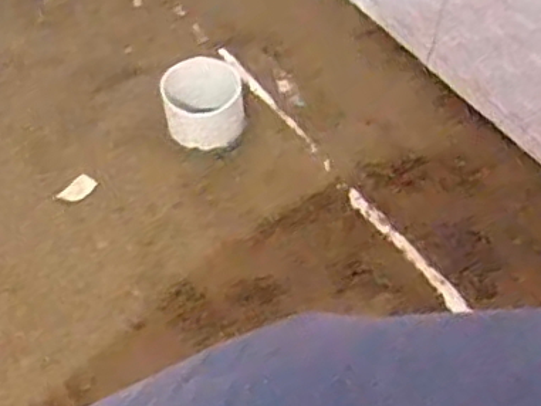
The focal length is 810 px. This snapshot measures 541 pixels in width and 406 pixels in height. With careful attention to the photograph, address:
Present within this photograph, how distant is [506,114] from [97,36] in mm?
513

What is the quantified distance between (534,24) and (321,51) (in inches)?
12.06

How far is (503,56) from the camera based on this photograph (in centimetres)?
87.9

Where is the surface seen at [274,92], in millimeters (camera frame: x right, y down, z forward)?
(2, -137, 1004)

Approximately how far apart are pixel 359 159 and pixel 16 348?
427mm

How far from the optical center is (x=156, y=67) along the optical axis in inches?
39.66

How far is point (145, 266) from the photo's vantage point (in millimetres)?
817

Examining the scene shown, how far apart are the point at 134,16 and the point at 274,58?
0.207 m

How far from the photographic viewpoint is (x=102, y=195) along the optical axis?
873 millimetres

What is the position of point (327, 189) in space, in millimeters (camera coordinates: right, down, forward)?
(59, -16, 899)

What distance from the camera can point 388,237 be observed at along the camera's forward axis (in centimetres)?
85.8

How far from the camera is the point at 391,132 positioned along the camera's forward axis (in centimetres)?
95.9

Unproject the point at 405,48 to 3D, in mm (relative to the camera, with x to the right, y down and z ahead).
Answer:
(165, -194, 1032)

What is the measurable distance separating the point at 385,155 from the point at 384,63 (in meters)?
0.165

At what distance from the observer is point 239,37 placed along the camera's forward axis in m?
1.057

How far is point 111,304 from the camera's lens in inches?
31.01

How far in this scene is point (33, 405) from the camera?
2.342 ft

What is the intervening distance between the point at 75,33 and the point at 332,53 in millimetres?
338
